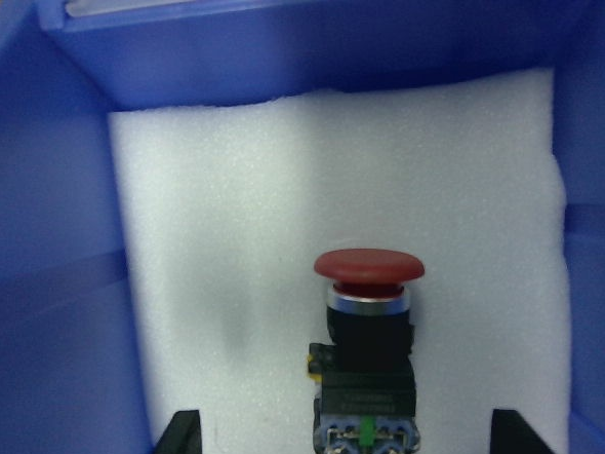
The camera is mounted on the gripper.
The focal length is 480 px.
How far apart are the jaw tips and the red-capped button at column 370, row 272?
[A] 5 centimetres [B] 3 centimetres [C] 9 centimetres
A
